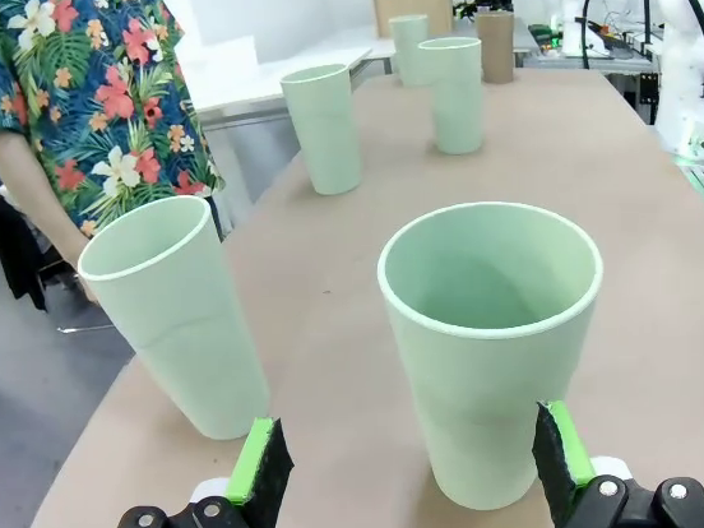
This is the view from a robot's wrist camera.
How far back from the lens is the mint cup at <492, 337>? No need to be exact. 143 millimetres
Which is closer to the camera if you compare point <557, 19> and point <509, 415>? Point <509, 415>
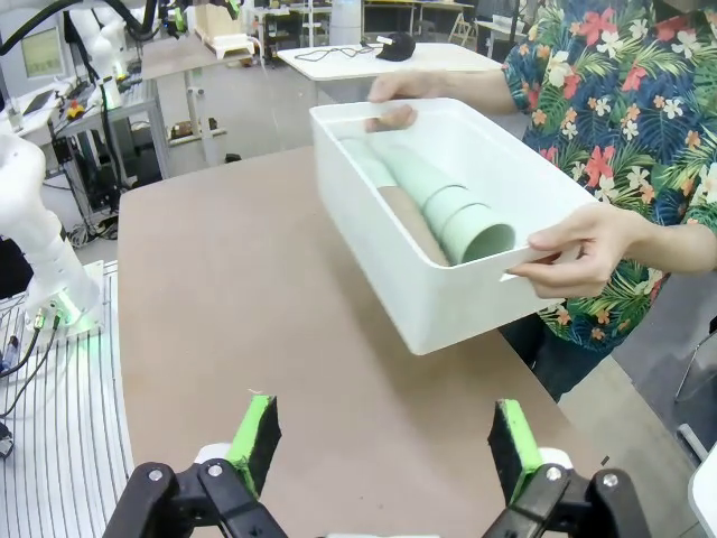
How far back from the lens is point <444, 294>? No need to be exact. 361 millimetres
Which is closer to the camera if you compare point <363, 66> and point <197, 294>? Point <197, 294>
